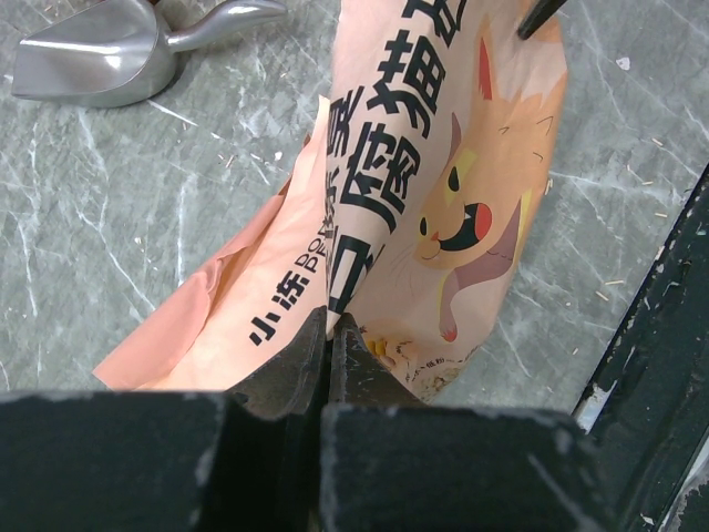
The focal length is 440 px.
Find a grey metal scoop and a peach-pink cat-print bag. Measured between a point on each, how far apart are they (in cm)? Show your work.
Grey metal scoop: pixel (106, 55), depth: about 35.9 cm
Peach-pink cat-print bag: pixel (434, 144), depth: about 13.9 cm
Offset across the image: about 27.1 cm
Depth offset = 35.9 - 13.9 = 22.0 cm
Distance = sqrt(offset across the image^2 + depth offset^2) = sqrt(27.1^2 + 22.0^2) = 34.9 cm
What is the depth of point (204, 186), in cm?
33.0
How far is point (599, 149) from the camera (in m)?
0.278
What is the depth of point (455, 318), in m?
0.191
